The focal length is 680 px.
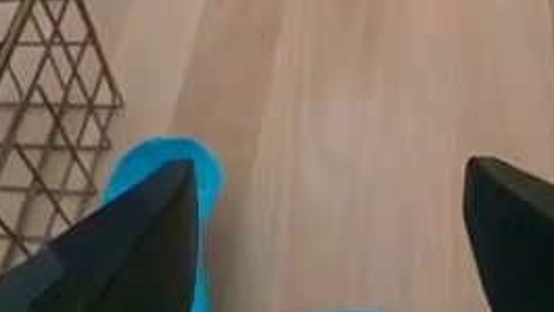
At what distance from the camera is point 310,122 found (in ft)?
1.129

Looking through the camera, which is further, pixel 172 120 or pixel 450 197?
pixel 172 120

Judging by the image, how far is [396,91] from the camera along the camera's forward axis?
1.128 ft

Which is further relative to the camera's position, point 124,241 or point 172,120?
point 172,120

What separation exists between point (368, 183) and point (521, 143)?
7.3cm

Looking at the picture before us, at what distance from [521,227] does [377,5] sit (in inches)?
11.92

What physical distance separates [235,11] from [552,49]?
0.175m

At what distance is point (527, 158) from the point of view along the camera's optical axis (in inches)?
12.33

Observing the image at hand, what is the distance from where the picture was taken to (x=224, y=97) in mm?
363

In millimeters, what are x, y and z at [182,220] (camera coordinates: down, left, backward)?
(9, 13, -97)

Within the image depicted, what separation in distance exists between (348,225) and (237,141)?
73mm

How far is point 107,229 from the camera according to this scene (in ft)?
0.263

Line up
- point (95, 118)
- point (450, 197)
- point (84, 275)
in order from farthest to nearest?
point (95, 118)
point (450, 197)
point (84, 275)

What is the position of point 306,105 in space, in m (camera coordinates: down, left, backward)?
(-0.026, -0.015, -0.350)

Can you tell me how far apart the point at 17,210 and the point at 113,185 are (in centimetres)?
8.1

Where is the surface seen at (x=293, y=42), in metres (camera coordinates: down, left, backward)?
(-0.063, -0.009, -0.372)

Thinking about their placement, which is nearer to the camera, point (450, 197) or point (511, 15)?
point (450, 197)

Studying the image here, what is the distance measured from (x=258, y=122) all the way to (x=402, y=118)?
0.073 meters

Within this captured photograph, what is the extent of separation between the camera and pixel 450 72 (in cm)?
34.4

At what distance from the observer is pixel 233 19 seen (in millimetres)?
389

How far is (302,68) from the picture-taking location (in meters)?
0.363

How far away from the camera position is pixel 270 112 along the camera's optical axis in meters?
0.352

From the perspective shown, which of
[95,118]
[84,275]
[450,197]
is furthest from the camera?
[95,118]
